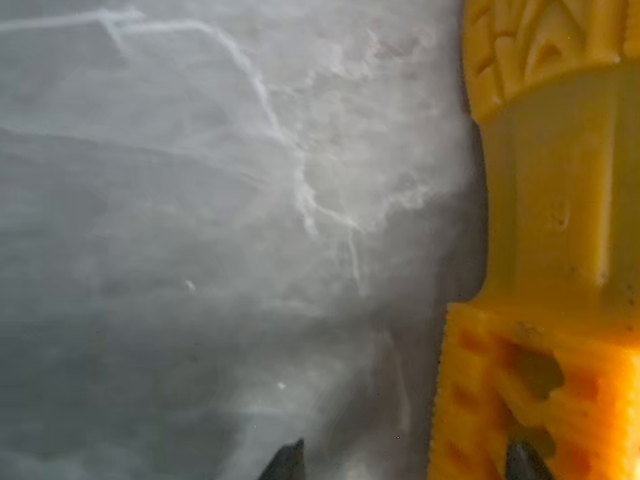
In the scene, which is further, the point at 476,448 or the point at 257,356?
the point at 257,356

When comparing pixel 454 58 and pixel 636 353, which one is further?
pixel 454 58

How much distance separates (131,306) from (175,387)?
0.066 feet

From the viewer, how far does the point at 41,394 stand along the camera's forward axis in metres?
0.11

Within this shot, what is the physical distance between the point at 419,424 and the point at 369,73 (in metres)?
0.10

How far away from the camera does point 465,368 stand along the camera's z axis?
0.11 m

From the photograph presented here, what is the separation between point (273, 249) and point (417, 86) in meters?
0.07

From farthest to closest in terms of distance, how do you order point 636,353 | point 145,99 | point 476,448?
point 145,99, point 476,448, point 636,353

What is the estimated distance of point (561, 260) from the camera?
0.316ft

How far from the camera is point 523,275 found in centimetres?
10.6

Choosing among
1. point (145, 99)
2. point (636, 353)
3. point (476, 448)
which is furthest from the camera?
point (145, 99)

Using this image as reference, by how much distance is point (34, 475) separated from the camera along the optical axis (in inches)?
4.30

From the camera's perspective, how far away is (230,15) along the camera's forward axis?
129 millimetres

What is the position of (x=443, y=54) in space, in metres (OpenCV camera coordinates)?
(0.042, -0.058, 0.145)

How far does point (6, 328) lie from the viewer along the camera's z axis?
0.11 meters

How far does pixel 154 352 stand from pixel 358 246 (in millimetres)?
55

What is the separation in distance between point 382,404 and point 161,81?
98 mm

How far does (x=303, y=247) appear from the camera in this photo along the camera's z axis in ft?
0.42

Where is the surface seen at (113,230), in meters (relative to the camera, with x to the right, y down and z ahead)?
(-0.046, -0.003, 0.117)

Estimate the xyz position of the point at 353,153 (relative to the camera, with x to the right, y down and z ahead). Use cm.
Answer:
(1.0, -2.4, 13.3)

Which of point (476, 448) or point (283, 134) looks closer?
point (476, 448)

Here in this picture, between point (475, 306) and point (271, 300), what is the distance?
5.2cm

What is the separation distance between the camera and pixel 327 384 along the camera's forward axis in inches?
4.93
